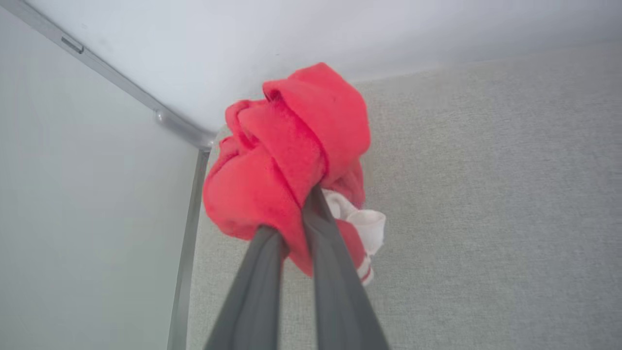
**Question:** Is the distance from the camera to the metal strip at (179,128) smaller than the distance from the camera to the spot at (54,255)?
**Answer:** Nope

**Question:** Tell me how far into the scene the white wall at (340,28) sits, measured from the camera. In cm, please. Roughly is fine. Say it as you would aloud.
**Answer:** Forty-one centimetres

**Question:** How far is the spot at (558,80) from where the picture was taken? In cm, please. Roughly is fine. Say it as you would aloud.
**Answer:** Twenty-seven centimetres

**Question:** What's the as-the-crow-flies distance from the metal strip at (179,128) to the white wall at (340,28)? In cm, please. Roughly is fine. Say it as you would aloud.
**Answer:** Forty-nine centimetres

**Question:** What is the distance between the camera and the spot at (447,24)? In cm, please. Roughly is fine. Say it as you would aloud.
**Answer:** Thirty-nine centimetres

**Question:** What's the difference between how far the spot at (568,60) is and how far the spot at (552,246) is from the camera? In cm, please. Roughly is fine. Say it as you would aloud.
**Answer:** Seven centimetres

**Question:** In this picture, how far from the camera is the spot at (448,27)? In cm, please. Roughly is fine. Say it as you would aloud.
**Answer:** Forty centimetres

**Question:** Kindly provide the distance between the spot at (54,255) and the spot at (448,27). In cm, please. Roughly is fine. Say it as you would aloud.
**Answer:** Seventy-four centimetres

